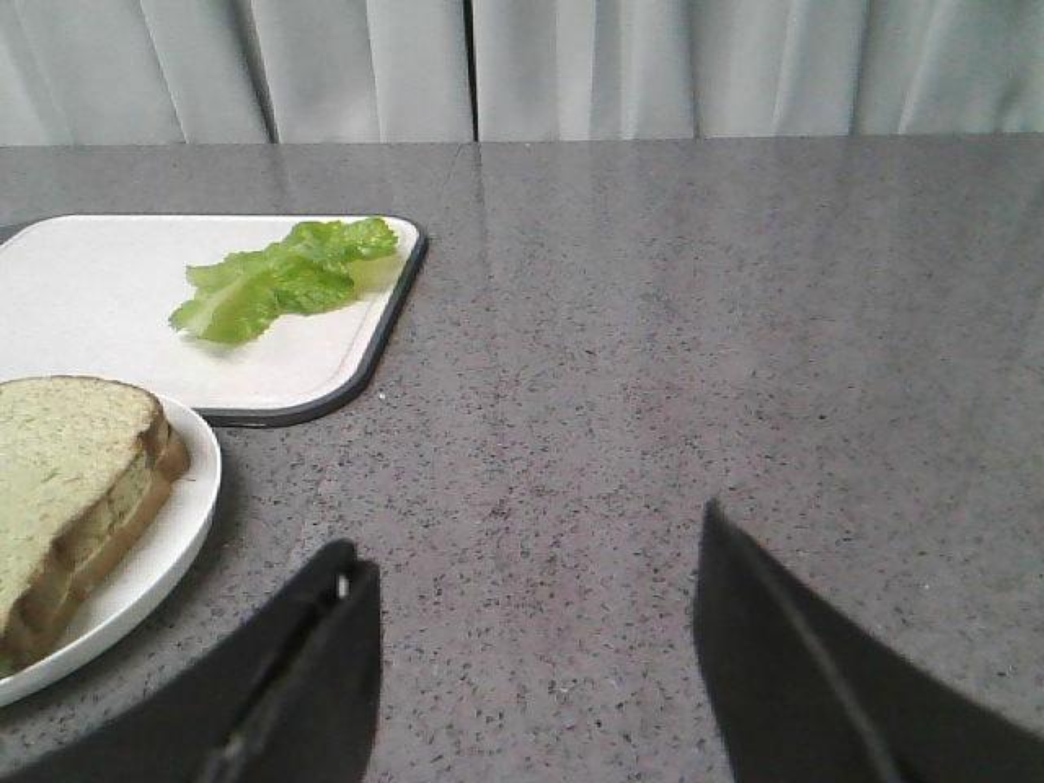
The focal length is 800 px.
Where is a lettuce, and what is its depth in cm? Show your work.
Position in the image: (299, 276)
Edge pixels: (170, 319), (396, 237)
Apparent size = sqrt((396 - 170)**2 + (319 - 237)**2) = 240 px
Real size ~ 14.4 cm
Distance = focal length * real size / apparent size = 800 * 14.4 / 240 = 48.0 cm
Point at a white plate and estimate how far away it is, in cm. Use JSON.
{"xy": [147, 575], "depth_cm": 31.6}
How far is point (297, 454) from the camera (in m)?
0.385
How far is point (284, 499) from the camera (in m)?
0.358
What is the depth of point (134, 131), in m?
0.765
